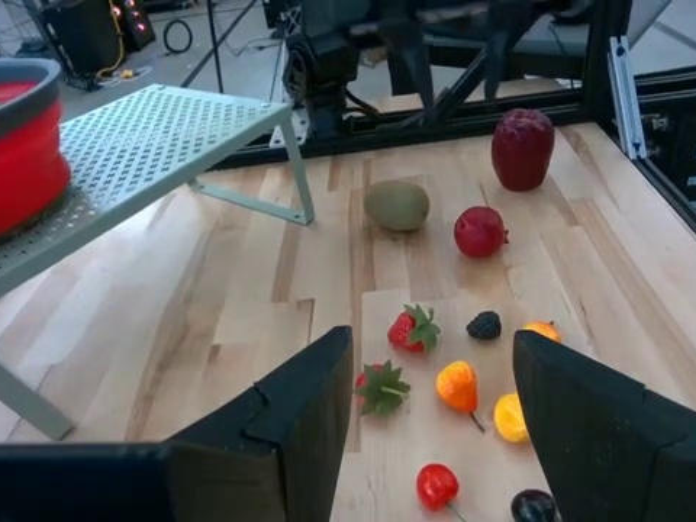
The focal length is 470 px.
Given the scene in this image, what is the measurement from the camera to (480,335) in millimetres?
357

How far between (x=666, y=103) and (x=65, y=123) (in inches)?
28.19

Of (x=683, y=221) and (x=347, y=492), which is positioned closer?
(x=347, y=492)

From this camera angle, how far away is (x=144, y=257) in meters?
0.539

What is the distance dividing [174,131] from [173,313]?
6.64 inches

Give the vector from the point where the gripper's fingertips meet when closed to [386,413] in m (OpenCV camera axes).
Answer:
(0.007, 0.089, 0.223)

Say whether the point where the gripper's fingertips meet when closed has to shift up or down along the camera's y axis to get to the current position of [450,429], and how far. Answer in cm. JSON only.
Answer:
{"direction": "down", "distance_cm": 9.5}

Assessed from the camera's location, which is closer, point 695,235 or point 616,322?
point 616,322

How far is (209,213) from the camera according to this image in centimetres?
58.7

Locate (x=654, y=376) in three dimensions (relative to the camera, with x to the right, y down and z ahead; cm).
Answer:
(21.6, 8.1, 31.0)

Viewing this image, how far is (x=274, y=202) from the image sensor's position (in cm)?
58.0

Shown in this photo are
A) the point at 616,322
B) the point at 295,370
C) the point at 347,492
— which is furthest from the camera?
the point at 616,322

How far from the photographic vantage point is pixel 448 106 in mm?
610

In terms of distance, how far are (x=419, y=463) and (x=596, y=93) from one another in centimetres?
53.1

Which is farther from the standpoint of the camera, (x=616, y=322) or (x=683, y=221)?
(x=683, y=221)

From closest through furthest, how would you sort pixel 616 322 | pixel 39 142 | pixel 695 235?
pixel 39 142
pixel 616 322
pixel 695 235

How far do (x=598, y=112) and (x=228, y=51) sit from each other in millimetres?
4146

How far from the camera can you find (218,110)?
18.28 inches

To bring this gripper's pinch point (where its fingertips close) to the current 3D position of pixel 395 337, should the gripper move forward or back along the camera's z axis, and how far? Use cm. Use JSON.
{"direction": "forward", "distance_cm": 26.1}

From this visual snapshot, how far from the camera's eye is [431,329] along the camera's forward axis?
360mm

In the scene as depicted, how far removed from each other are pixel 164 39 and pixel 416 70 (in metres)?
4.770

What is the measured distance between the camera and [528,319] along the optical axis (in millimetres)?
371

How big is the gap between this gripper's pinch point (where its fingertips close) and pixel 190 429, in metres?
0.060

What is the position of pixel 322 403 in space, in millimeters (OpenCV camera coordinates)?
(-4, 24, 78)

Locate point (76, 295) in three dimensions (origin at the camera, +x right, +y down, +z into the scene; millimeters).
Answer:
(-279, 35, 508)

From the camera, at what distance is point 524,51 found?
0.698 metres

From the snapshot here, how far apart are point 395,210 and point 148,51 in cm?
472.2
